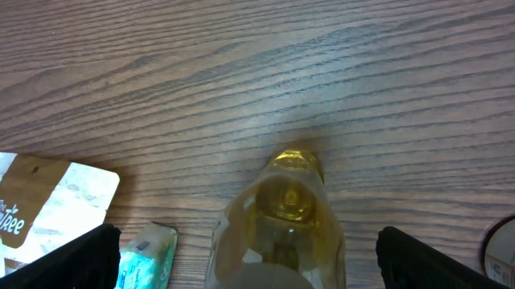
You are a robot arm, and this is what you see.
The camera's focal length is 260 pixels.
What forward advance puts the fingertips level with the teal packet?
5.8 cm from the fingertips.

Side of the teal packet with respect to the end effector: left or right?
From what I can see, left.

What is the up/down distance the TCP must travel in the tool frame to align with the teal packet?
That's 7.3 cm down, gripper frame.

